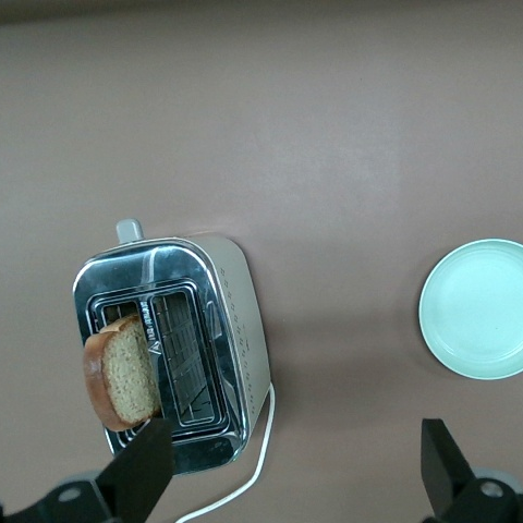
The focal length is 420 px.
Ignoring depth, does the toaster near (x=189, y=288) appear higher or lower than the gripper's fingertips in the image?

In the image, the toaster near (x=189, y=288) appears higher than the gripper's fingertips.

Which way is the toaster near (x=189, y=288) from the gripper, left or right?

The lateral correction needed for the toaster near (x=189, y=288) is to the left.

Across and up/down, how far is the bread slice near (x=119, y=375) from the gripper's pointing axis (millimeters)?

To center the bread slice near (x=119, y=375) on the tool axis, the gripper moves 189 millimeters to the left and 65 millimeters down.

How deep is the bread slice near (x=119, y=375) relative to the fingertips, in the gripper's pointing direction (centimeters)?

Measured along the approach axis, the fingertips are short of the bread slice near (x=119, y=375) by 23.7 centimeters.

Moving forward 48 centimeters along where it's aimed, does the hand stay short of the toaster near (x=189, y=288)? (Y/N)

N

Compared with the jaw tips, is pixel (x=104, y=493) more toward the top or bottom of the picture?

Pixel (x=104, y=493) is nearer the bottom of the picture than the jaw tips.

